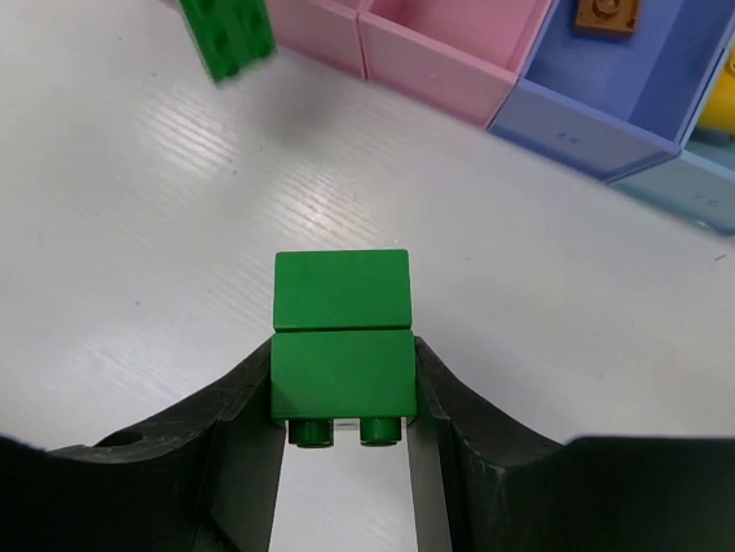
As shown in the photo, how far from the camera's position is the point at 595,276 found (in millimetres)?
287

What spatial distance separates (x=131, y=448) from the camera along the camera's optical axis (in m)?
0.07

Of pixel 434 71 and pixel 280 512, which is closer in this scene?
pixel 434 71

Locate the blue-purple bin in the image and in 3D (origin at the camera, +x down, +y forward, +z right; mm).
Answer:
(589, 118), at (-67, 216, 95)

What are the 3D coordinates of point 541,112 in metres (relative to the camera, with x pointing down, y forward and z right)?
(-0.075, 0.232, 0.080)

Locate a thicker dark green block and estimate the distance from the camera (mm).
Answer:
[340, 323], 112 mm

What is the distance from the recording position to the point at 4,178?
0.30 m

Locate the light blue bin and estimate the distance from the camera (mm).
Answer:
(718, 189), 226 mm

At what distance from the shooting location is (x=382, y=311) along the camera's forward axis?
113mm

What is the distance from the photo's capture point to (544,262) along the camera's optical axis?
0.29 meters

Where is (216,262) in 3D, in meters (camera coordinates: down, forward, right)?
(-0.008, 0.299, -0.089)

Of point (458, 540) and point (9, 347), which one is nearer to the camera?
point (458, 540)

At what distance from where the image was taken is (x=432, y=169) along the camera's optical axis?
0.29m

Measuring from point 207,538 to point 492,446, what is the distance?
0.04 meters

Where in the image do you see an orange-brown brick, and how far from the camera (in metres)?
(608, 1), 0.275 metres

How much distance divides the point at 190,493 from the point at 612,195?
284 mm

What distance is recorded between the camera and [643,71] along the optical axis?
0.923 ft

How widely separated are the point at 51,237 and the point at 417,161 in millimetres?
224

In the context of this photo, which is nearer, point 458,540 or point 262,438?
point 458,540

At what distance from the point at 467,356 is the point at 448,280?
0.04m

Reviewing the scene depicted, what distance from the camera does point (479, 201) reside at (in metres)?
0.29
